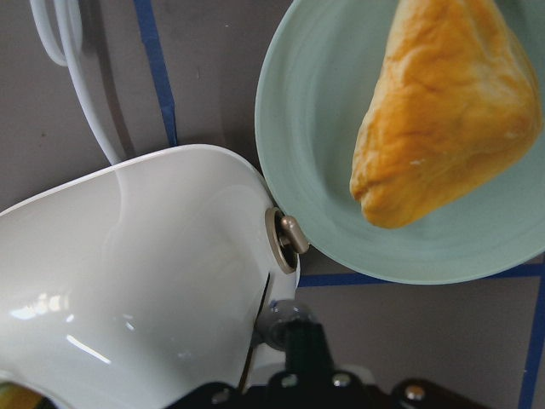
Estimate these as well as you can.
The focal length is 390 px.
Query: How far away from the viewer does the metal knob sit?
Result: 22.3 centimetres.
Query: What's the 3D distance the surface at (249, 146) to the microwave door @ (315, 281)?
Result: I can't spot any microwave door.
